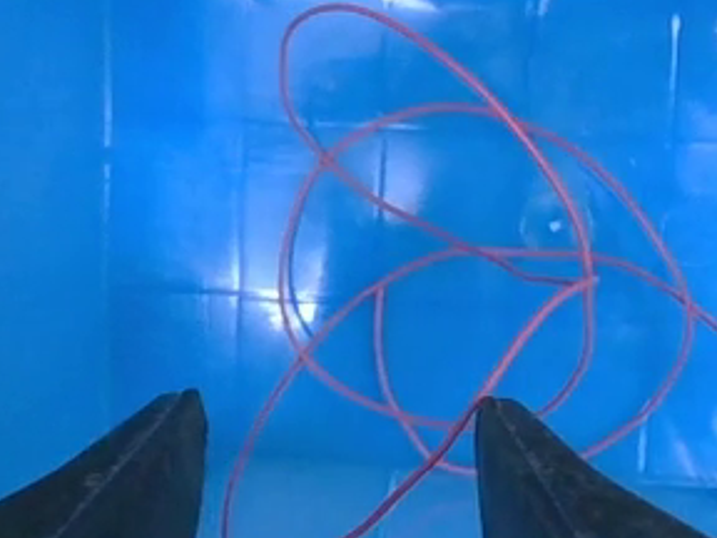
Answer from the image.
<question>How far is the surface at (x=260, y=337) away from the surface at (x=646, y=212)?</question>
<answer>That's roughly 9.7 centimeters.</answer>
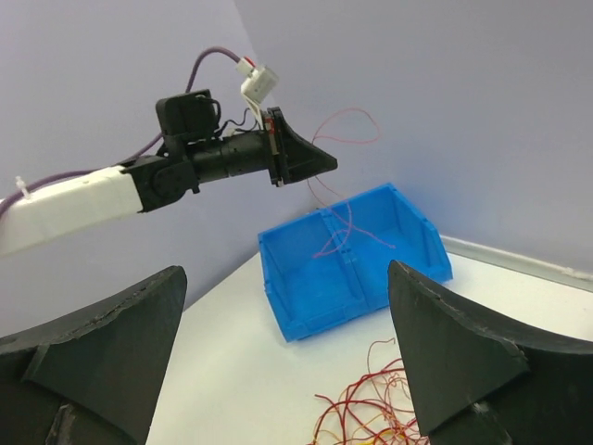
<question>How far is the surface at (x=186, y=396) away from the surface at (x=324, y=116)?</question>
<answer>That's roughly 61.9 centimeters.</answer>
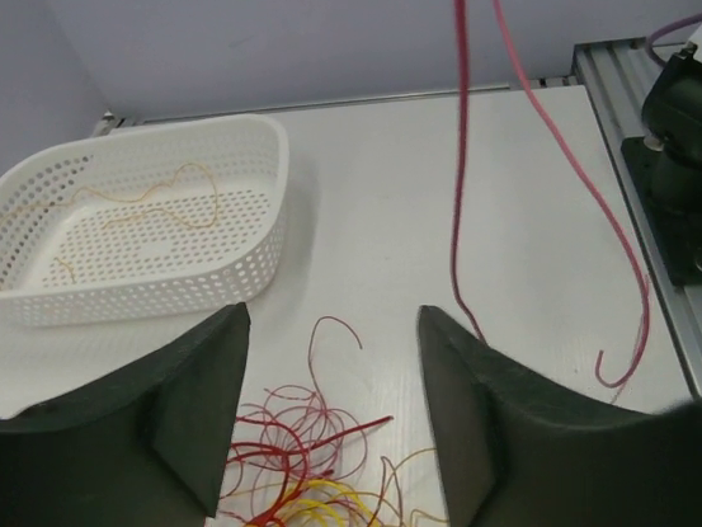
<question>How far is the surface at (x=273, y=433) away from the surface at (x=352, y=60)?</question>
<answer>That's roughly 54.3 centimeters.</answer>
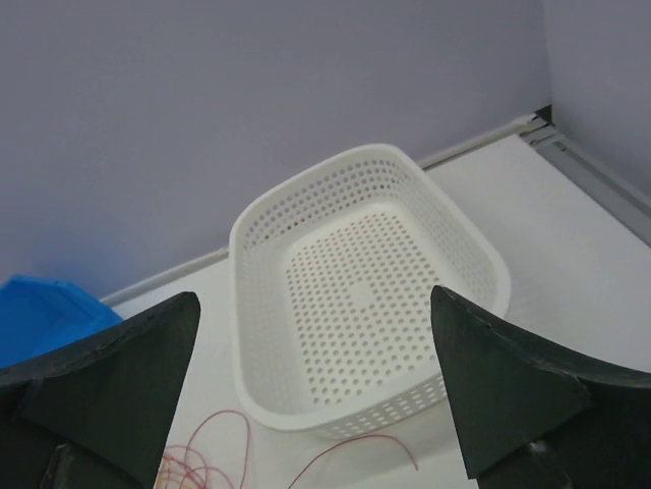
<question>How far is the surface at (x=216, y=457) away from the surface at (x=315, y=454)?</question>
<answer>That's roughly 10.8 centimeters.</answer>
